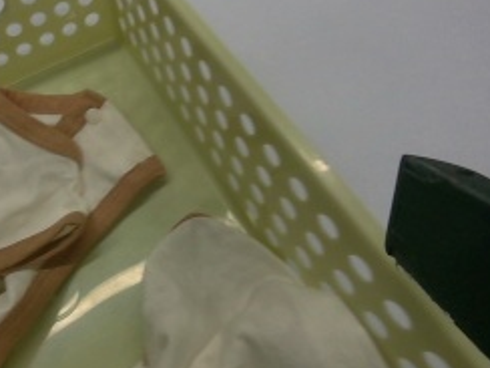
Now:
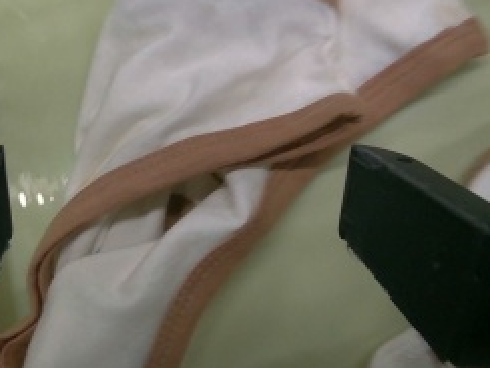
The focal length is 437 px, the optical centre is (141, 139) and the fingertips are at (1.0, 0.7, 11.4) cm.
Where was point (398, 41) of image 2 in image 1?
[113, 175]
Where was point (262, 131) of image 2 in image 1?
[24, 244]
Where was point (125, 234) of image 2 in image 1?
out of view
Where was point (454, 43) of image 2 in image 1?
[142, 171]
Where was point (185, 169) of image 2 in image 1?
out of view
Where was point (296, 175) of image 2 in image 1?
[57, 272]
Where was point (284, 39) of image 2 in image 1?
[43, 184]
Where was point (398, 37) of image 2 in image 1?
[113, 172]
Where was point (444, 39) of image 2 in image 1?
[136, 169]
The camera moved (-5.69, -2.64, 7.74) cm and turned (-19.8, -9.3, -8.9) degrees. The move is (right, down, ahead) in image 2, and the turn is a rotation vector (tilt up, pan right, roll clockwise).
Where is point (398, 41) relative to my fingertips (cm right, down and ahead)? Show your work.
In image 1: (113, 175)
Lens distortion: small
Without the rotation = (113, 175) rotated by (19.8, 9.3, 8.9) degrees = (192, 22)
Parallax in x = 192 - 398 = -206 px
Pixels from centre = 192 - 141 = 51 px
Depth = (focal length * move right - pixels from centre * move ahead) / parallax = (437 * (-5.69) - 51 * 7.74) / (-206) = (-2486.53 - 394.74) / (-206) = -2881.27 / (-206) = 14.0 cm
Right of the camera = (x - centre x) * depth / focal length = (398 - 141) * 14.0 / 437 = 8.2 cm
Down from the camera = (y - centre y) * depth / focal length = (41 - 139) * 14.0 / 437 = -3.1 cm
From the fingertips = (right, down, depth) - fingertips = (8.2, -3.1, 14.0) - (1.0, 0.7, 11.4) = (7.2, -3.8, 2.6) cm
If I closed now, would that point be between the fingertips? no
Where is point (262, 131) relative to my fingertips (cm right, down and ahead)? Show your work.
In image 1: (24, 244)
Lens distortion: small
Without the rotation = (24, 244) rotated by (19.8, 9.3, 8.9) degrees = (97, 77)
Parallax in x = 97 - 262 = -165 px
Pixels from centre = 97 - 141 = -44 px
Depth = (focal length * move right - pixels from centre * move ahead) / parallax = (437 * (-5.69) - (-44) * 7.74) / (-165) = (-2486.53 - (-340.56)) / (-165) = -2145.97 / (-165) = 13.0 cm
Right of the camera = (x - centre x) * depth / focal length = (262 - 141) * 13.0 / 437 = 3.6 cm
Down from the camera = (y - centre y) * depth / focal length = (131 - 139) * 13.0 / 437 = -0.2 cm
From the fingertips = (right, down, depth) - fingertips = (3.6, -0.2, 13.0) - (1.0, 0.7, 11.4) = (2.6, -0.9, 1.6) cm
If I closed now, would that point be between the fingertips? no
